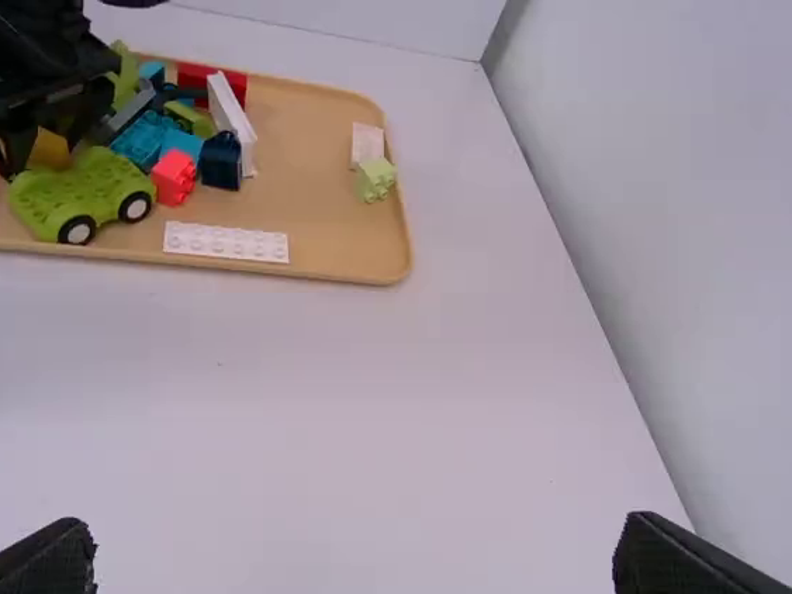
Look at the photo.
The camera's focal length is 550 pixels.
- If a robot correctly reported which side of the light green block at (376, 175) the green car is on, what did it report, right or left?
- Left.
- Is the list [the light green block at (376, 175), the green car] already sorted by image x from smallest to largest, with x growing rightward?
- No.
